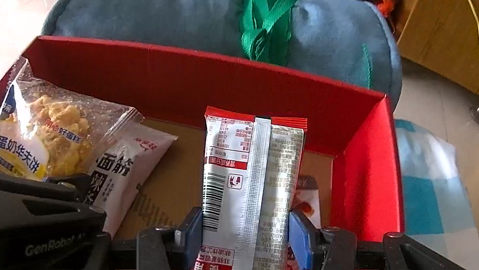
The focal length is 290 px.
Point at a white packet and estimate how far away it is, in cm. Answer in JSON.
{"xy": [237, 140], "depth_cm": 15.0}
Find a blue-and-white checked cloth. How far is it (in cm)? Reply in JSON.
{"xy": [438, 214], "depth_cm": 20.7}
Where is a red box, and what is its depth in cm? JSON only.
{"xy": [169, 83], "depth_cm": 20.4}
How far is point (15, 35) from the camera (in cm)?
81.9
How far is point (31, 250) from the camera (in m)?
0.064
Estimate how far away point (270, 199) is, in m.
0.141
